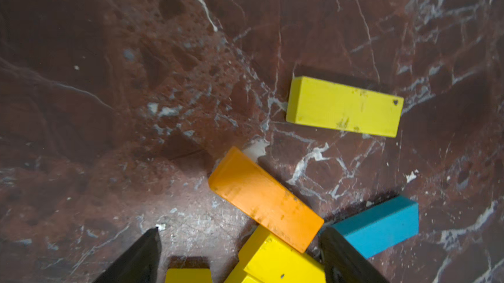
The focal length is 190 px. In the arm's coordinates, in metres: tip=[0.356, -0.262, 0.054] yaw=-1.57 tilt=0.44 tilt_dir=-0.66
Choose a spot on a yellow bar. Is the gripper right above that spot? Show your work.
Yellow bar: at (326, 104)
Where the gripper would land: (227, 206)
Gap right in the picture ≈ 0.066 m
Gap up in the picture ≈ 0.061 m
Picture right, in the arm's axes = (cos(yaw), sin(yaw)) = (cos(-1.57), sin(-1.57)) = (0.001, -1.000)
Picture up, in the arm's axes = (-sin(yaw), cos(yaw)) = (1.000, 0.001)
Move = gap right × picture right + gap up × picture up = 0.066 × (0.001, -1.000) + 0.061 × (1.000, 0.001) = (0.061, -0.066) m
New position = tip + move = (0.356, -0.262) + (0.061, -0.066) = (0.417, -0.328) m
Distance to move = √(0.061² + (-0.066)²) = 0.090 m
Lined up (within 0.02 m)? 0.090 ≥ 0.02, so no
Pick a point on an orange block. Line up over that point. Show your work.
Orange block: at (240, 182)
Where the gripper would land: (227, 206)
Gap right in the picture ≈ 0.008 m
Gap up in the picture ≈ 0.015 m
Picture right, in the arm's axes = (cos(yaw), sin(yaw)) = (cos(-1.57), sin(-1.57)) = (0.001, -1.000)
Picture up, in the arm's axes = (-sin(yaw), cos(yaw)) = (1.000, 0.001)
Move = gap right × picture right + gap up × picture up = 0.008 × (0.001, -1.000) + 0.015 × (1.000, 0.001) = (0.015, -0.008) m
New position = tip + move = (0.356, -0.262) + (0.015, -0.008) = (0.371, -0.270) m
Distance to move = √(0.015² + (-0.008)²) = 0.017 m
Lined up before the move (within 0.02 m)? 0.017 < 0.02, so yes
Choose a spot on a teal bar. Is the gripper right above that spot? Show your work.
Teal bar: at (385, 224)
Where the gripper would land: (227, 206)
Gap right in the picture ≈ 0.131 m
Gap up in the picture ≈ -0.032 m
Picture right, in the arm's axes = (cos(yaw), sin(yaw)) = (cos(-1.57), sin(-1.57)) = (0.001, -1.000)
Picture up, in the arm's axes = (-sin(yaw), cos(yaw)) = (1.000, 0.001)
Move = gap right × picture right + gap up × picture up = 0.131 × (0.001, -1.000) + (-0.032) × (1.000, 0.001) = (-0.032, -0.131) m
New position = tip + move = (0.356, -0.262) + (-0.032, -0.131) = (0.324, -0.393) m
Distance to move = √((-0.032)² + (-0.131)²) = 0.135 m
Lined up (within 0.02 m)? 0.135 ≥ 0.02, so no
